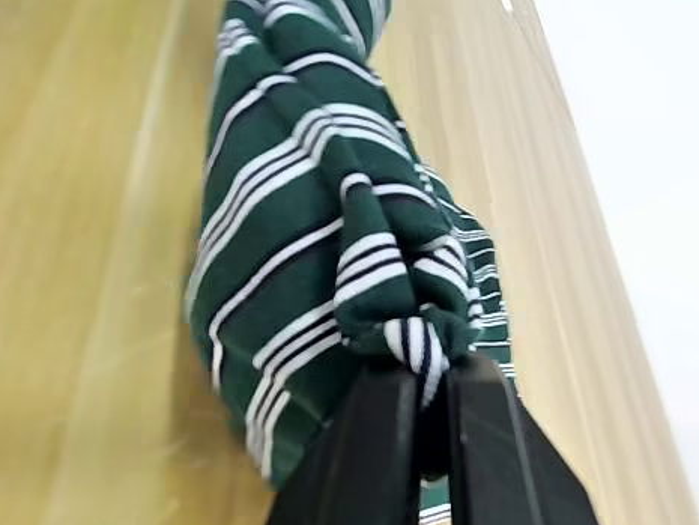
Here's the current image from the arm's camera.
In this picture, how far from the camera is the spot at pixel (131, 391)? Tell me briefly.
Roughly 143 mm.

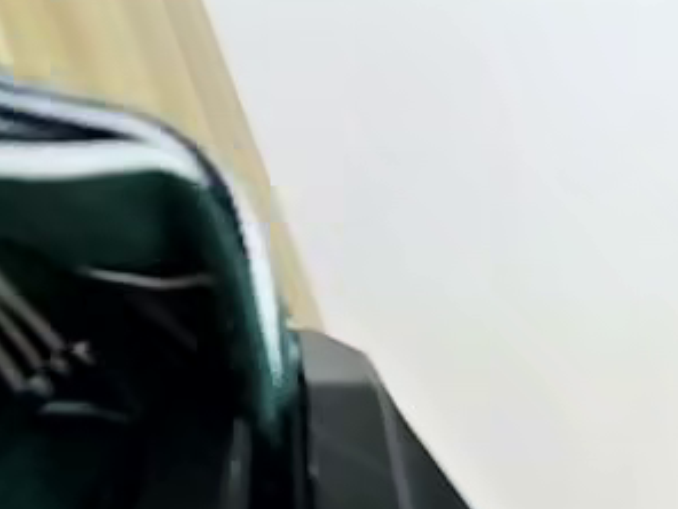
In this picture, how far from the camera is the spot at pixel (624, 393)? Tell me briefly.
Roughly 615 mm.

